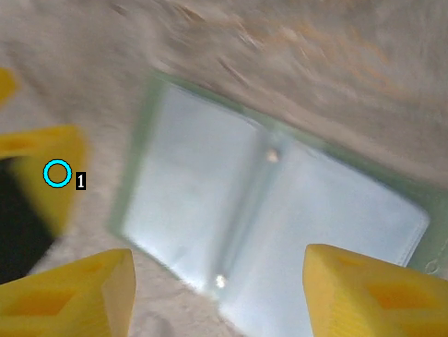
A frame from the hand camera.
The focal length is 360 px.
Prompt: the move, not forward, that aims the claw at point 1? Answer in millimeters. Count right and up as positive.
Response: (-56, +4)

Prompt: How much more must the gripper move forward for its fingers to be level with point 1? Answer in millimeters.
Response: 37

